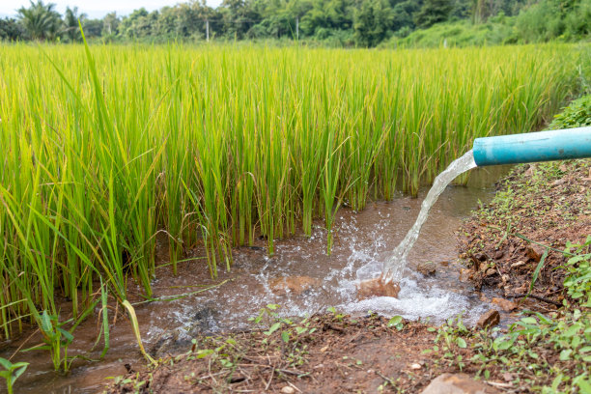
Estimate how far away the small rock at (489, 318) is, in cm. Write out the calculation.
Edge pixels: (476, 325), (500, 314)
Real span: about 9.3 cm
Span in pixels = sqrt((500 - 476)^2 + (325 - 314)^2) = 26 px
Focal length: about 450 px
Depth = focal length * real span / span in pixels = 450 * 9.3 / 26 = 161.0 cm
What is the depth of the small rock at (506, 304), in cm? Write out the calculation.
Edge pixels: (492, 298), (516, 309)
Real span: about 10.4 cm
Span in pixels = sqrt((516 - 492)^2 + (309 - 298)^2) = 26 px
Depth = focal length * real span / span in pixels = 450 * 10.4 / 26 = 180.0 cm
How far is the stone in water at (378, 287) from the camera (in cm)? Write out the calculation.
Edge pixels: (356, 288), (399, 287)
Real span: about 18.7 cm
Span in pixels = sqrt((399 - 356)^2 + (288 - 287)^2) = 43 px
Depth = focal length * real span / span in pixels = 450 * 18.7 / 43 = 195.7 cm
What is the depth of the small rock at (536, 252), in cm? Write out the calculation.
Edge pixels: (526, 246), (544, 252)
Real span: about 8.1 cm
Span in pixels = sqrt((544 - 526)^2 + (252 - 246)^2) = 19 px
Depth = focal length * real span / span in pixels = 450 * 8.1 / 19 = 191.8 cm
